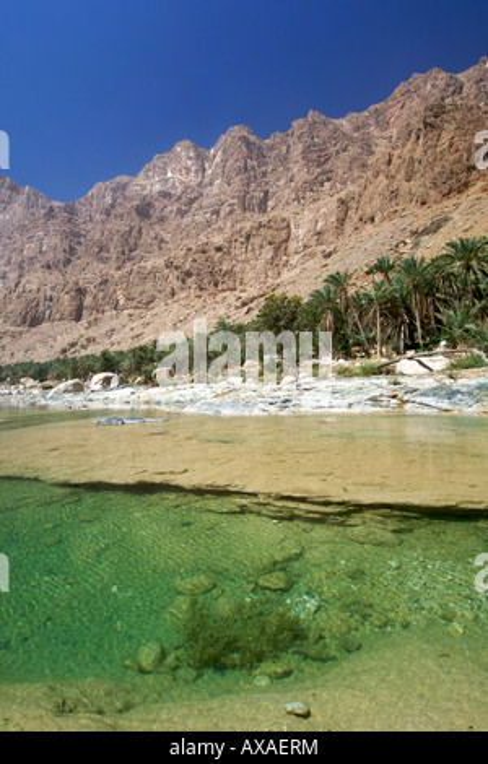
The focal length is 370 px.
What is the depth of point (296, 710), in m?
1.354
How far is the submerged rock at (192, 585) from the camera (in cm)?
237.1
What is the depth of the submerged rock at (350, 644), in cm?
183.6
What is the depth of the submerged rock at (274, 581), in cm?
239.2
